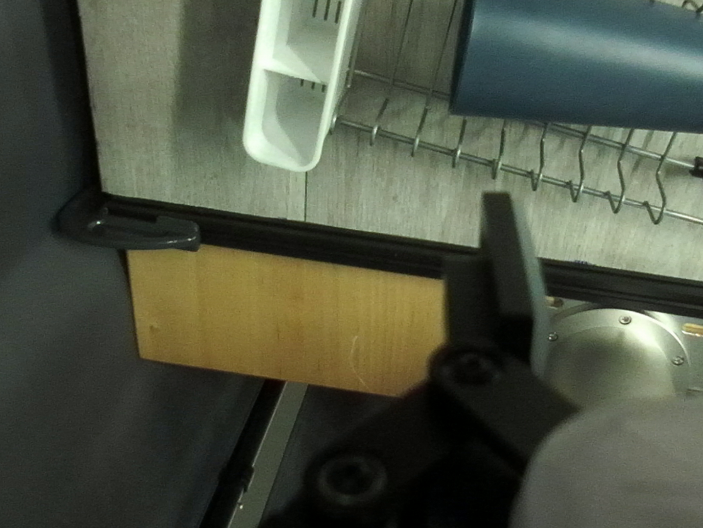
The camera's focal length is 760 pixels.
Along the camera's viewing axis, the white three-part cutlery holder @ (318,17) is 15.6 inches out.
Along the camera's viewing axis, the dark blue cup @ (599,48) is 15.1 inches out.
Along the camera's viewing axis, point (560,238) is 21.2 inches out.
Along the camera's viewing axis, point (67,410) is 22.7 inches out.
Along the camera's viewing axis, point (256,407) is 34.4 inches out.
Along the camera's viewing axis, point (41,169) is 21.3 inches out.
